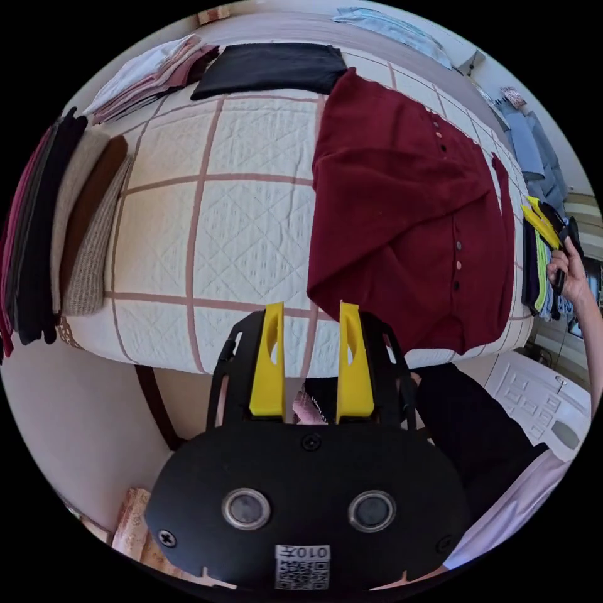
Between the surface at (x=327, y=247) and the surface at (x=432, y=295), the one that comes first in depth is the surface at (x=327, y=247).
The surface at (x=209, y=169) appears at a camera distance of 26 centimeters.
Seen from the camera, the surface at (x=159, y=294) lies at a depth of 28 centimeters.
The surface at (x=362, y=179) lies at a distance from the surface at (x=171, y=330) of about 48 centimeters.
